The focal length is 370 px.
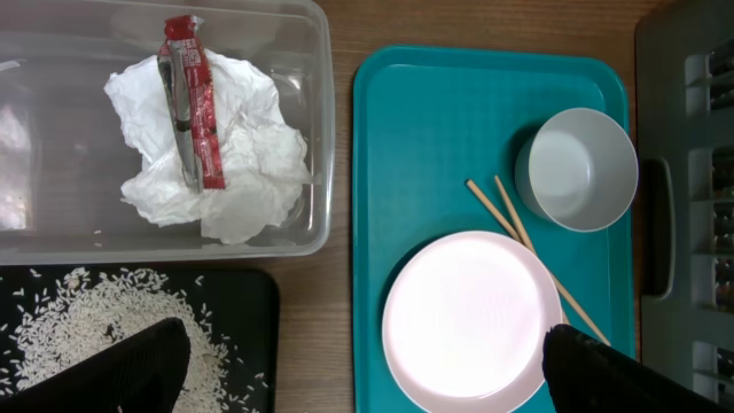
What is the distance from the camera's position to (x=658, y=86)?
40.0 centimetres

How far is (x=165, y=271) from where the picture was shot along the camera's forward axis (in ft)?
1.115

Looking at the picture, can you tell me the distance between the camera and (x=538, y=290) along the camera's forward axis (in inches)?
15.07

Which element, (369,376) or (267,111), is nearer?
(267,111)

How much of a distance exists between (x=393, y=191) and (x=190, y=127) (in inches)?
7.53

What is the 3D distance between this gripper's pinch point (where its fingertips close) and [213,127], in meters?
0.255

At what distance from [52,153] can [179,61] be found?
6.99 inches

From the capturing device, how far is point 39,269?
0.323 m

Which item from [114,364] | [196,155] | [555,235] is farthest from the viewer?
[555,235]

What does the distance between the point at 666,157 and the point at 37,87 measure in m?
0.618

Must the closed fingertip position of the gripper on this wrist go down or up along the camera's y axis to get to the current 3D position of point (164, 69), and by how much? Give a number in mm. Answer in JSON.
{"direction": "up", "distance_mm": 128}

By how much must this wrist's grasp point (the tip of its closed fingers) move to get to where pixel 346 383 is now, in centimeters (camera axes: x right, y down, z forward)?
(-2.0, 13.9, 26.9)

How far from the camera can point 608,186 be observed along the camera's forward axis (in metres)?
0.386

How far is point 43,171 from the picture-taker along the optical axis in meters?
0.326

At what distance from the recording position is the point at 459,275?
37.7 cm

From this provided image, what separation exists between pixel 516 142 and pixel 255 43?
279 mm

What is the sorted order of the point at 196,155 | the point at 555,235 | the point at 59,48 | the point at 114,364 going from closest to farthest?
the point at 114,364 → the point at 196,155 → the point at 59,48 → the point at 555,235

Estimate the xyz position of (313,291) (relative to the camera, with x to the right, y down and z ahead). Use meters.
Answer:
(-0.053, 0.082, 0.363)

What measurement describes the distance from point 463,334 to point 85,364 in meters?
0.358

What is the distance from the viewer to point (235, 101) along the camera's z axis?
323 millimetres

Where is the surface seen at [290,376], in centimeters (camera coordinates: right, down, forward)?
(-7.4, 16.2, 35.6)

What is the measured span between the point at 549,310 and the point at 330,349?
22.5 centimetres

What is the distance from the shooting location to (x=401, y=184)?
0.377 meters

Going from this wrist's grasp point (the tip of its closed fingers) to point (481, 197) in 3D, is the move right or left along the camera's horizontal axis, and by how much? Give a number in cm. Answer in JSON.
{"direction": "right", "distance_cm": 11.7}

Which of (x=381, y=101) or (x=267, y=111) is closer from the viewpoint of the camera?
(x=267, y=111)

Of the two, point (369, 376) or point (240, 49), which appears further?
point (369, 376)

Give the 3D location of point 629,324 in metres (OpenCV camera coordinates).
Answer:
(0.281, 0.125, 0.398)
